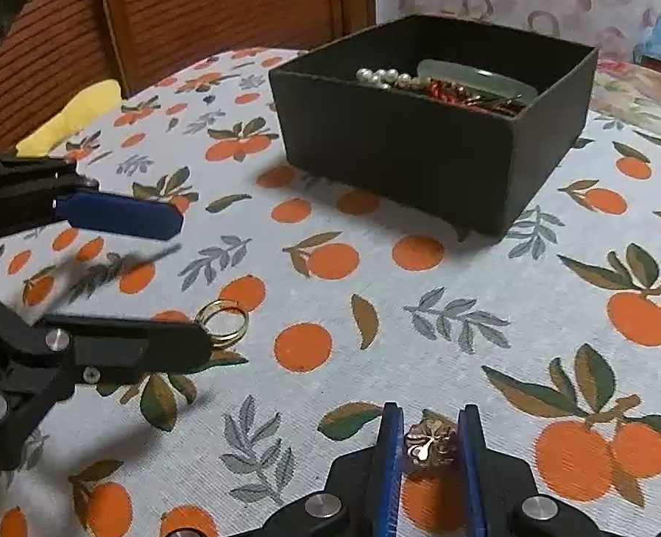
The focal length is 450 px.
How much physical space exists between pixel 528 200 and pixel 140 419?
0.612 ft

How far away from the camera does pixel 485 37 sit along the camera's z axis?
242mm

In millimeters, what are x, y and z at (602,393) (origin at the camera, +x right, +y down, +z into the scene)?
(86, 40, 123)

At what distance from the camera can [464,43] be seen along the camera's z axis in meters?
0.252

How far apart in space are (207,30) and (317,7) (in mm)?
393

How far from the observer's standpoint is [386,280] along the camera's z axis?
0.576ft

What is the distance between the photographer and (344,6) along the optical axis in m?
1.274

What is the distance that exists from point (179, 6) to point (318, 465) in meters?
1.049

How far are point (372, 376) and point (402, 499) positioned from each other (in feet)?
0.141

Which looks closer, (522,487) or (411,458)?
(522,487)

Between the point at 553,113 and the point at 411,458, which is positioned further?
the point at 553,113

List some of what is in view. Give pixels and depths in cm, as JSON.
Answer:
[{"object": "gold ornament", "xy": [430, 443], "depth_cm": 12.2}]

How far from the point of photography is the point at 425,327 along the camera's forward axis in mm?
156

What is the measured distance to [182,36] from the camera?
914 mm

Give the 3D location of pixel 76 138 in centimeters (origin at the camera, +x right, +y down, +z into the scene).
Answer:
(-24.8, -12.5, 37.3)

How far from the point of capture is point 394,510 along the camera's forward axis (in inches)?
3.29

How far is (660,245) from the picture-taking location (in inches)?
6.40

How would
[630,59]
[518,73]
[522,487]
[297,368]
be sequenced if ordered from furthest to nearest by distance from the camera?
[630,59], [518,73], [297,368], [522,487]
